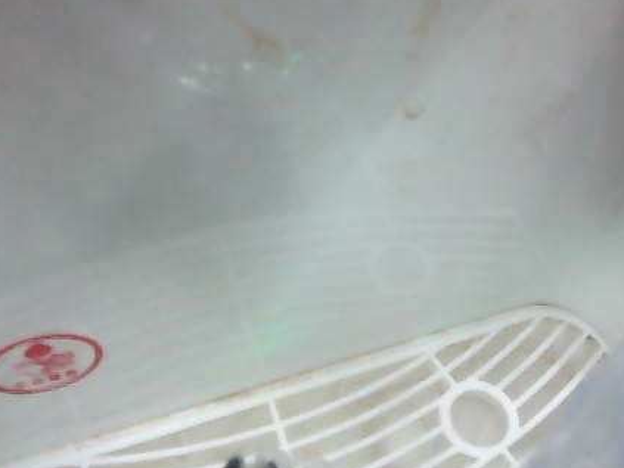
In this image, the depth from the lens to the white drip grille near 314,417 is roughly 20.1 cm.
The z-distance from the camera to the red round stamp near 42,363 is 15.1 cm.
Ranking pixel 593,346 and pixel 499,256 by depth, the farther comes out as pixel 593,346.
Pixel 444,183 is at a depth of 14.9 cm.
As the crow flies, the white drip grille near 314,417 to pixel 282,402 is 1.1 cm.
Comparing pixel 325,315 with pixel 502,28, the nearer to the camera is pixel 502,28.
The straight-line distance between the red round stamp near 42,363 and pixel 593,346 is 16.2 cm.
